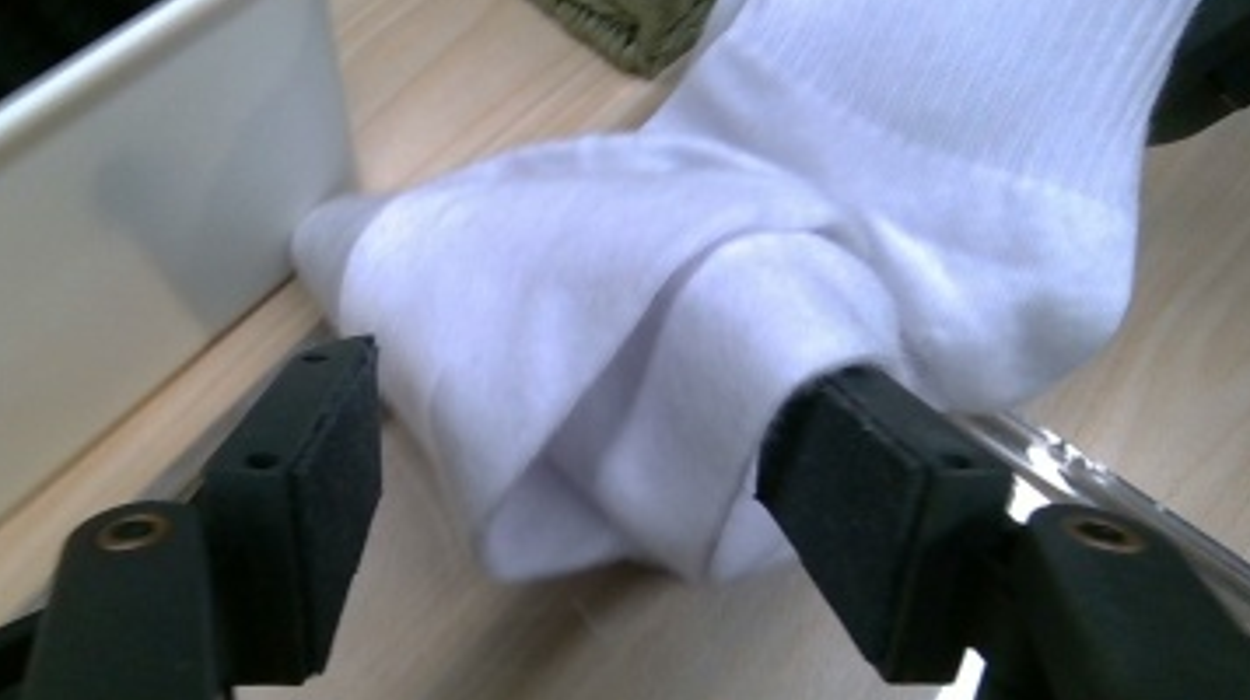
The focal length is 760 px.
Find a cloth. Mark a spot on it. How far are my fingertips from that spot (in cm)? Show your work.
Where the fingertips would meet: pixel (593, 409), depth ≈ 11.2 cm
Cloth: pixel (863, 208), depth ≈ 11.4 cm
Forward = object depth - fingertip depth = 11.4 - 11.2 = 0.2 cm
Right of the fingertips ≈ 4.1 cm
Down from the fingertips ≈ -3.0 cm
Distance = √(forward² + right² + down²) = √(0.2² + 4.1² + (-3.0)²) = 5.1 cm
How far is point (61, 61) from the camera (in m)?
0.109
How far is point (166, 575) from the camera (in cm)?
6.3
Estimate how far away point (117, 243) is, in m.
0.120
